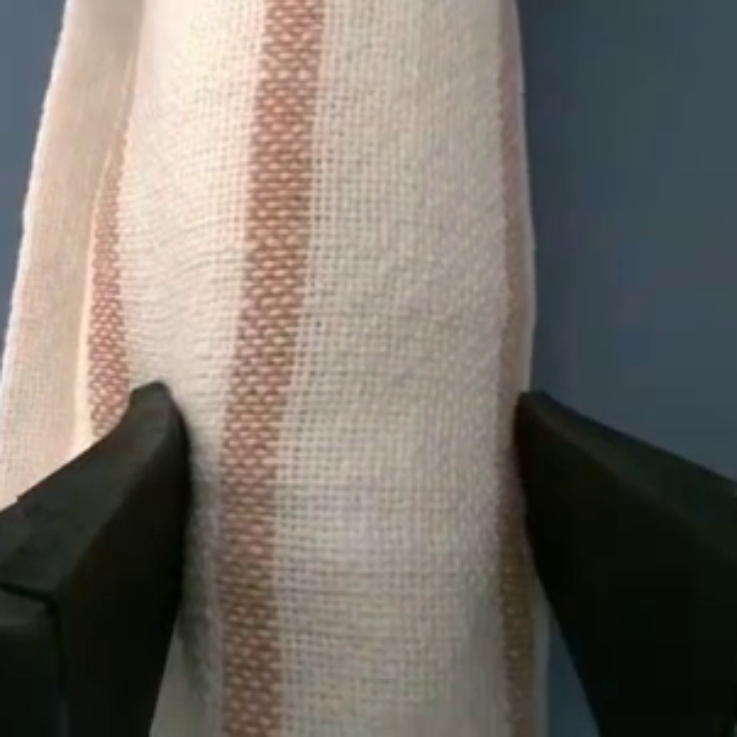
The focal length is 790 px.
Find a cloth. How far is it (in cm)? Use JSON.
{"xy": [274, 262], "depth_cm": 10.1}
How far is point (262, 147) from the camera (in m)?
0.10
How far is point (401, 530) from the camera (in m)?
0.09
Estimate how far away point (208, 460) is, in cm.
9.8
